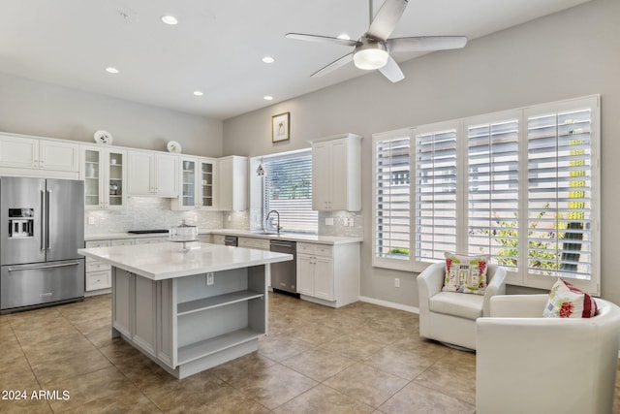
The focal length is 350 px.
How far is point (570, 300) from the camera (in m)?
2.176
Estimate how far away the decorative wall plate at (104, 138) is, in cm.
566.8
